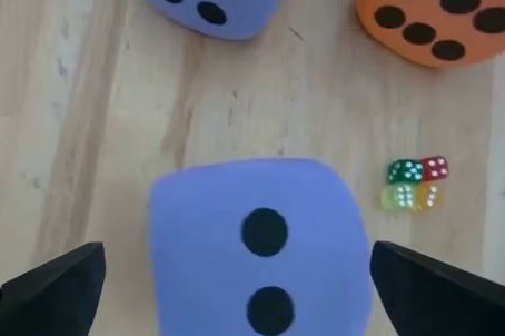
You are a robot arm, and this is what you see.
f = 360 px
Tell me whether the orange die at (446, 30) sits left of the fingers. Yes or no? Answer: no
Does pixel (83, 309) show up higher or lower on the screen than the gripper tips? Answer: lower
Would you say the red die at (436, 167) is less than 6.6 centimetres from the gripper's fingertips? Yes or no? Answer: no
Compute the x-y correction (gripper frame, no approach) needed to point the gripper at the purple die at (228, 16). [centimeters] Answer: right 0.2 centimetres, up 7.7 centimetres
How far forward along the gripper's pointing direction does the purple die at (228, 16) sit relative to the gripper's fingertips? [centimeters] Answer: about 10.7 centimetres
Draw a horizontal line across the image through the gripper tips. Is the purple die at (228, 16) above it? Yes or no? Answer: yes
